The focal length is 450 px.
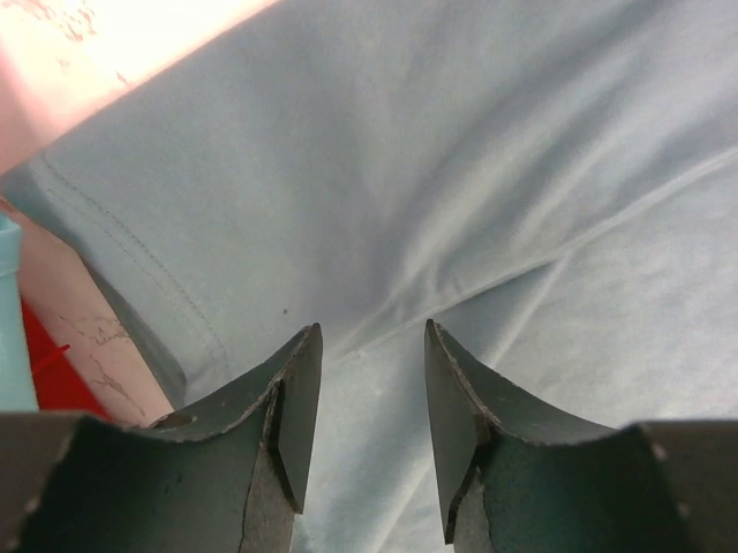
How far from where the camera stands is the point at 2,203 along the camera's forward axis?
0.18 m

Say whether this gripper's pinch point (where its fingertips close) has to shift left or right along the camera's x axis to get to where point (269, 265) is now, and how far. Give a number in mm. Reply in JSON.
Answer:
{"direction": "left", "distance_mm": 41}

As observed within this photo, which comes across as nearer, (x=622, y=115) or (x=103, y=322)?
(x=622, y=115)

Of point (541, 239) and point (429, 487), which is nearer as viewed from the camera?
point (541, 239)

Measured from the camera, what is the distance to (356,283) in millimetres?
180

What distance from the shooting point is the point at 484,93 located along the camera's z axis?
15.2cm

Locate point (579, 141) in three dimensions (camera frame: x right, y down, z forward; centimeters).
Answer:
(7.0, -4.7, 15.4)

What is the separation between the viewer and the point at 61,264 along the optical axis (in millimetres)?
190

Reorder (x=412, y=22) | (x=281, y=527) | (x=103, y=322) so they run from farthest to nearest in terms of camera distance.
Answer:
(x=103, y=322)
(x=412, y=22)
(x=281, y=527)

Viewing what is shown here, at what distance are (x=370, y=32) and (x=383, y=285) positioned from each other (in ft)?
0.29

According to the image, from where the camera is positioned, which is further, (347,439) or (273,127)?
(347,439)

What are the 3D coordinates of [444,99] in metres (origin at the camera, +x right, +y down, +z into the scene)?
(0.023, -0.061, 0.154)

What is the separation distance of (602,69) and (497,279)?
79 mm

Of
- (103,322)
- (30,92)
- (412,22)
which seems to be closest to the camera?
(412,22)

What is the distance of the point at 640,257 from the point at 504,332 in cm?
5.7

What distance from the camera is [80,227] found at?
18.3 centimetres

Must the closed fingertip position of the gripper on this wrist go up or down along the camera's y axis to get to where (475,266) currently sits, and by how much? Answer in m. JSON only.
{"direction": "up", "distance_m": 0.023}

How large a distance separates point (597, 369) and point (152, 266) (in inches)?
7.37

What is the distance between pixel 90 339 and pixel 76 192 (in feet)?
0.22

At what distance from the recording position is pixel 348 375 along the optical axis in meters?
0.20

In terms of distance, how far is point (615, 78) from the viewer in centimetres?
14.6

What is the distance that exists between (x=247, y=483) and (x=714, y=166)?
17.4 cm

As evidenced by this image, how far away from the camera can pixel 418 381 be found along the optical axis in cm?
19.2

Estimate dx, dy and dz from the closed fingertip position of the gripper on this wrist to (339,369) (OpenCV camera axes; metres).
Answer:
(-0.014, 0.020, 0.045)

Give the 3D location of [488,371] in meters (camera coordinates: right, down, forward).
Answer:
(0.026, 0.021, 0.103)

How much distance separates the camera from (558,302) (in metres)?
0.17

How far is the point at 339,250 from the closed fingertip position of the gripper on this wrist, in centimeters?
4.1
